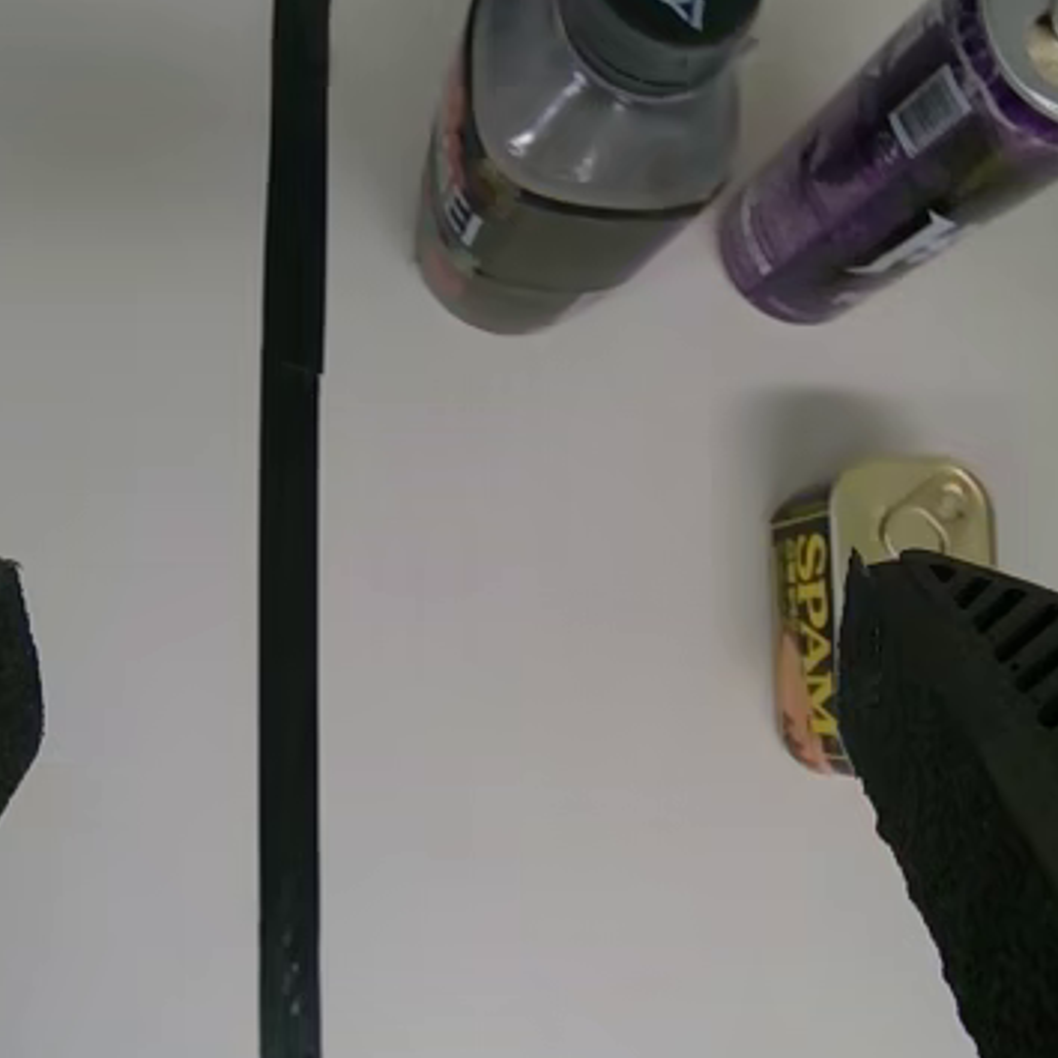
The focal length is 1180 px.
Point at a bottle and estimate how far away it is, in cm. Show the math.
Location: (590, 106)
Edges: (452, 74), (735, 137)
Apparent span = sqrt((735 - 452)**2 + (137 - 74)**2) = 290 px
Real span ~ 6.9 cm
Depth = focal length * real span / apparent span = 1180 * 6.9 / 290 = 28.1 cm
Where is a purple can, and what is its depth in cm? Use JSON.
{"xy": [1041, 55], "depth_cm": 27.3}
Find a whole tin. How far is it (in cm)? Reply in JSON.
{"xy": [889, 503], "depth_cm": 36.2}
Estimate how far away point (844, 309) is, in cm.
40.3
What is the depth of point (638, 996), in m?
0.371
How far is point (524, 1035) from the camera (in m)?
0.361
